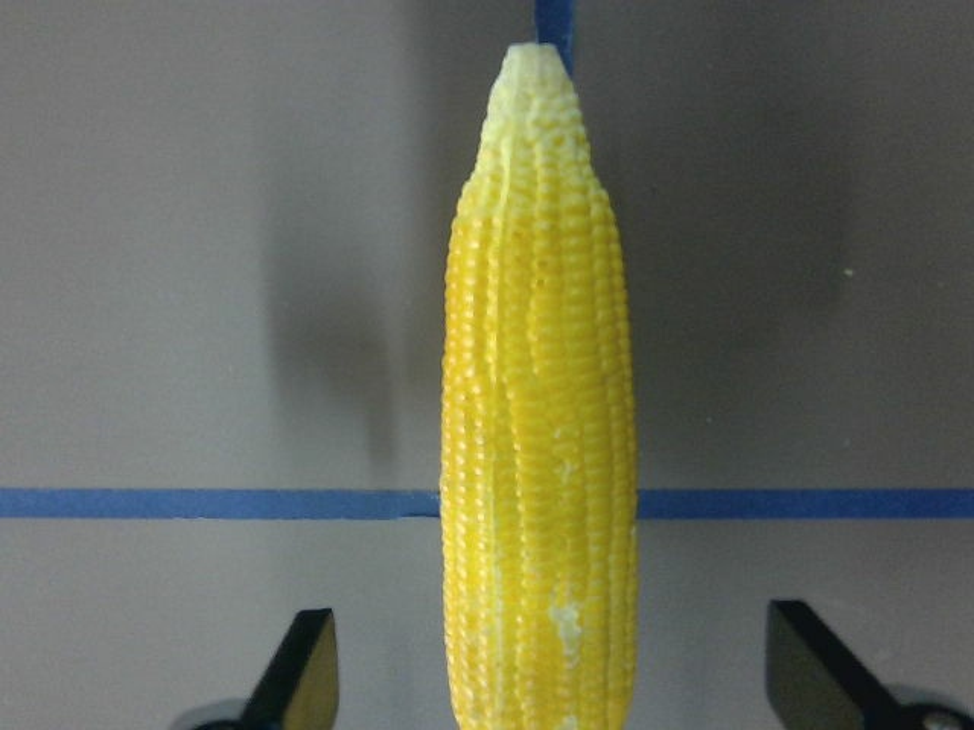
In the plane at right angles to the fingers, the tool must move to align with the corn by 0 cm left and 4 cm up.
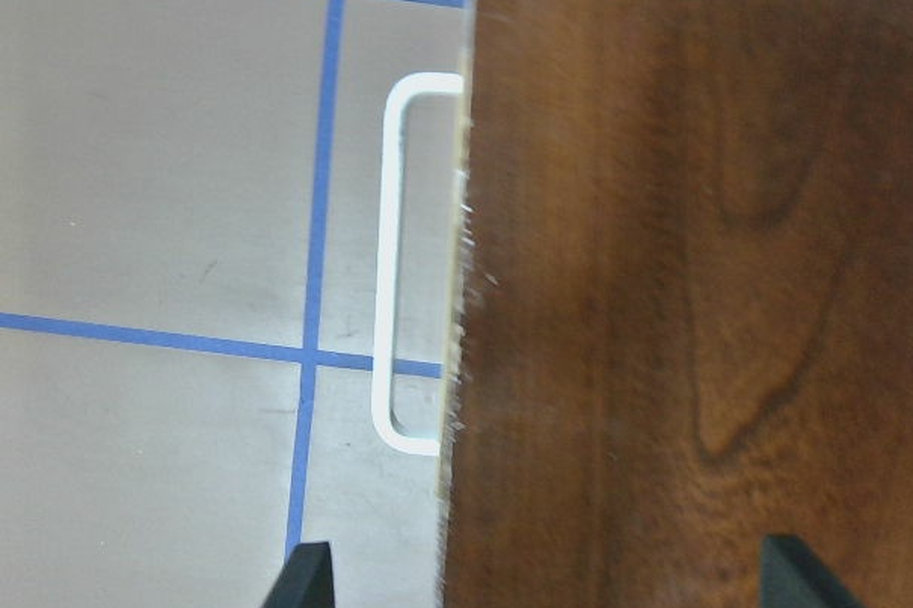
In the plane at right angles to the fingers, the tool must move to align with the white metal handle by 8 cm left and 3 cm up.
